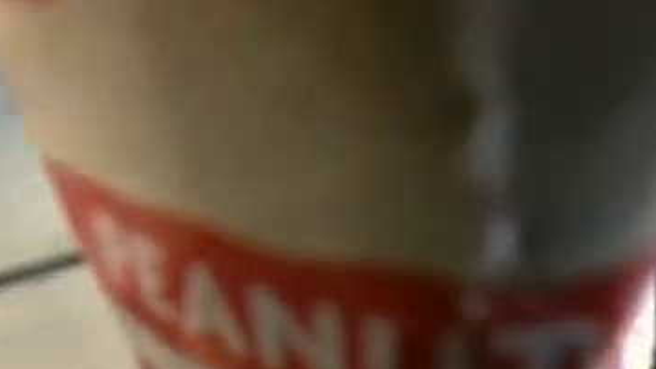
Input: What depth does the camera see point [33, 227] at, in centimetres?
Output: 207 cm
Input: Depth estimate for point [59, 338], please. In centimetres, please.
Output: 165 cm
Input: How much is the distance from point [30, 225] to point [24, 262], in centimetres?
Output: 21 cm
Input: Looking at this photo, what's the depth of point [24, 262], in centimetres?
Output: 191 cm
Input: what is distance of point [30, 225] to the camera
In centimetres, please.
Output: 208 cm
